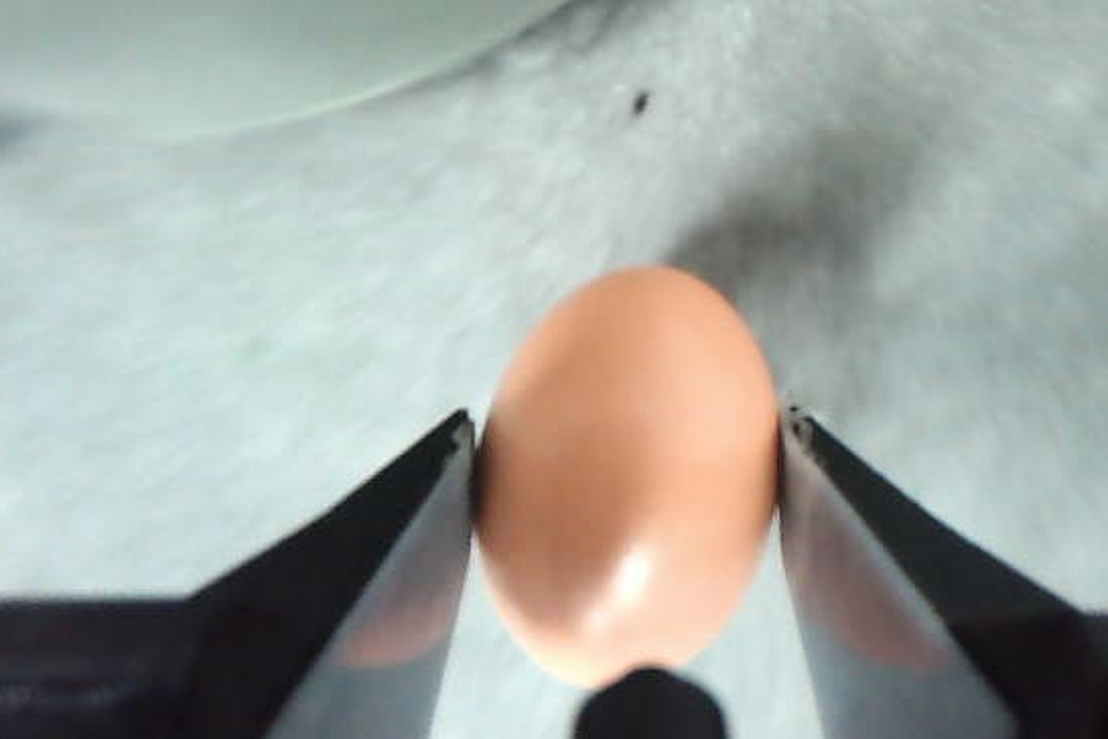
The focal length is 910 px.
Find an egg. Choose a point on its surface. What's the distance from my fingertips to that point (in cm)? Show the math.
Where the fingertips would meet: at (638, 433), depth ≈ 13.4 cm
Egg: at (630, 451), depth ≈ 10.8 cm
Forward = object depth − fingertip depth = 10.8 − 13.4 = -2.6 cm
Right of the fingertips ≈ -0.1 cm
Down from the fingertips ≈ -0.3 cm
Straight-line distance = √(forward² + right² + down²) = √((-2.6)² + (-0.1)² + (-0.3)²) = 2.6 cm
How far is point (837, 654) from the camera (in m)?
0.105
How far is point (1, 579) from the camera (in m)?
0.197
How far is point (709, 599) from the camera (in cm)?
11.1
